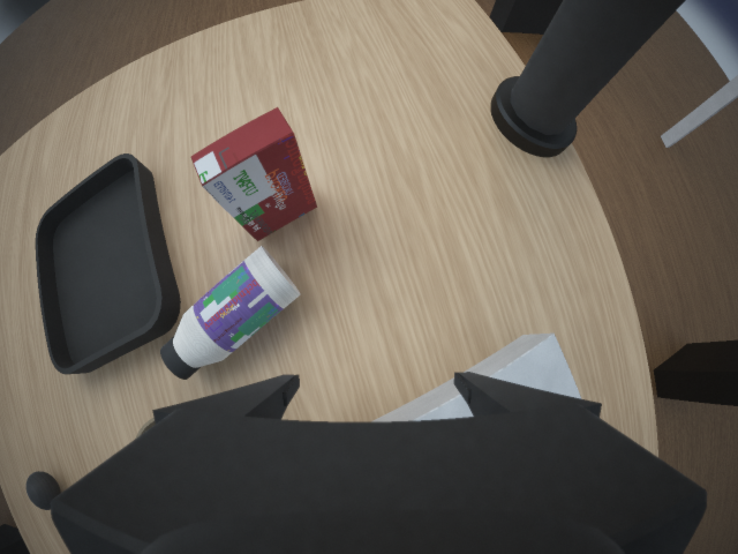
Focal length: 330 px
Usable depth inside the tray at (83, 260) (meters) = 0.024
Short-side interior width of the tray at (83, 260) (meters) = 0.144
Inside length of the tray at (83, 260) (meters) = 0.160
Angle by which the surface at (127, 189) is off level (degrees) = 0
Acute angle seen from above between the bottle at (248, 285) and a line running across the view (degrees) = 40
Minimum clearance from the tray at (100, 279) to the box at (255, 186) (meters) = 0.076
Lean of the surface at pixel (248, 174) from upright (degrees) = 0
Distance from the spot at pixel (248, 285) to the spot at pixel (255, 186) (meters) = 0.062
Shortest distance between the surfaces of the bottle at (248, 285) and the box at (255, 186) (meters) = 0.015
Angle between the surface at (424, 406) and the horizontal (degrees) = 89
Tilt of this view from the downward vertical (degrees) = 11
